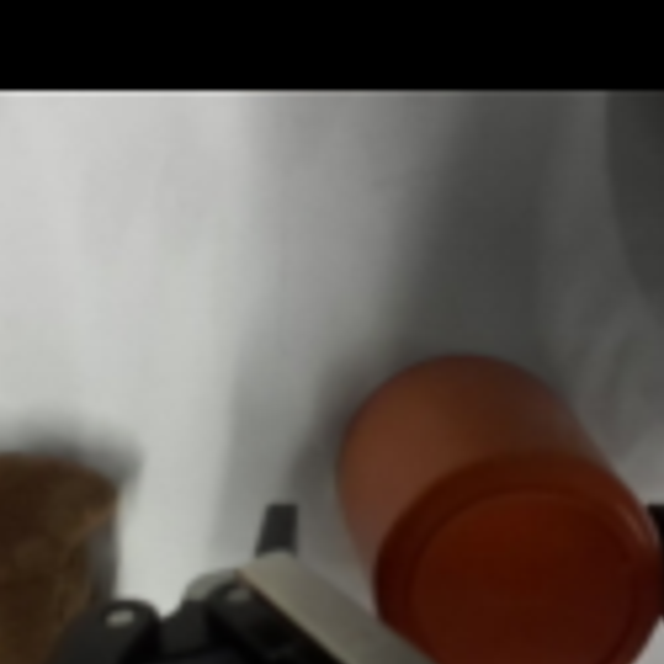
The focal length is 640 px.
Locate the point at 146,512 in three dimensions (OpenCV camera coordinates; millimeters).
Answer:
(-60, 58, 200)

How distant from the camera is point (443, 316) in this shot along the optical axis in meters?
0.19

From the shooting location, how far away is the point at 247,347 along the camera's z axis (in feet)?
0.64

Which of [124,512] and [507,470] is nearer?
[507,470]

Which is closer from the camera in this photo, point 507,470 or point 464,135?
point 507,470

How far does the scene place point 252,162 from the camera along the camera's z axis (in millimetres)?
194

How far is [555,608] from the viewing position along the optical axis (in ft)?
0.42

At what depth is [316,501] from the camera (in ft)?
0.65

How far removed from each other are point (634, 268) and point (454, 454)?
0.307ft

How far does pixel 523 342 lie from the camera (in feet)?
0.63

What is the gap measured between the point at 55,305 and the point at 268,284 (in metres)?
0.06

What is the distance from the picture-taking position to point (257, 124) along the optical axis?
19.3 cm

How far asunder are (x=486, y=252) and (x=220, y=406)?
0.300ft

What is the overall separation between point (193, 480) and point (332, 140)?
10.9 cm

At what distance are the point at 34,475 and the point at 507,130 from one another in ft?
0.53

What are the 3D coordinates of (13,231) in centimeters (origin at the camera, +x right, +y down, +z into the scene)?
(-9.4, -2.9, 19.8)

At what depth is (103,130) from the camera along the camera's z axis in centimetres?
19.5

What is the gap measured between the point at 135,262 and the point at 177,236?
1.5 centimetres

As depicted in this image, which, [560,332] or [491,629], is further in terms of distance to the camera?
[560,332]

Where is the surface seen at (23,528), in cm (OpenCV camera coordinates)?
(-8.1, 5.2, 16.4)

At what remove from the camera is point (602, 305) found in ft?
0.63
